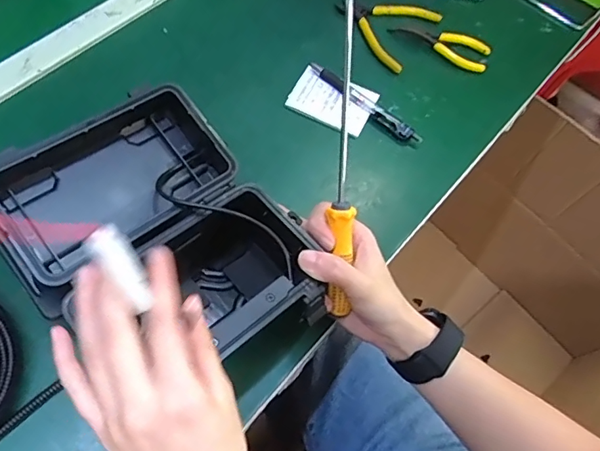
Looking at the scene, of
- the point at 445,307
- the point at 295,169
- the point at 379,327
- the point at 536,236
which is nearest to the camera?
the point at 379,327

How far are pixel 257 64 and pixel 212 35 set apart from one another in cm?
6.4

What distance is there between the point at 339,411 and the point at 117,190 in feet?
1.163

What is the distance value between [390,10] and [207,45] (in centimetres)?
22.7

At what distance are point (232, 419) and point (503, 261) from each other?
1043 mm

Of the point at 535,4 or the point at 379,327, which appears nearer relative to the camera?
the point at 379,327

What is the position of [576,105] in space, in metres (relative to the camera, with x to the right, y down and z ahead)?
(0.748, -0.328, 1.464)

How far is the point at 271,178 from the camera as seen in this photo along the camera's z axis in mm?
506

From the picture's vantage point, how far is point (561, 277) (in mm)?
1100

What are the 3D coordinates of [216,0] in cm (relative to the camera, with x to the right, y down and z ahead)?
(-10.0, -26.8, 58.8)

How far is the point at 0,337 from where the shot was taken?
14.15 inches

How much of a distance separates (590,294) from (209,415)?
1.025m

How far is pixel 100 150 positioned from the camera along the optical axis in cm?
39.2

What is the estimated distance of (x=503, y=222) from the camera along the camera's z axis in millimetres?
1147

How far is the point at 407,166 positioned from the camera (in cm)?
52.9

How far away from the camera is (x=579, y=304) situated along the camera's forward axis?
43.28 inches

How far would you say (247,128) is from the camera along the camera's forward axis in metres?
0.527

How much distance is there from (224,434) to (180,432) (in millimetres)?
32

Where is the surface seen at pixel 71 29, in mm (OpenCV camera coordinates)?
(-262, -225, 545)

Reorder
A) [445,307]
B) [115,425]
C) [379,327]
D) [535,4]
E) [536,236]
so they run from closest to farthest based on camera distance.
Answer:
[115,425] < [379,327] < [535,4] < [536,236] < [445,307]

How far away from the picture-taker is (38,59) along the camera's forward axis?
1.685 ft

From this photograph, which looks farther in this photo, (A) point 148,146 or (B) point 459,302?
(B) point 459,302

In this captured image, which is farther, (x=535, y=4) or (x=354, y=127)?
(x=535, y=4)
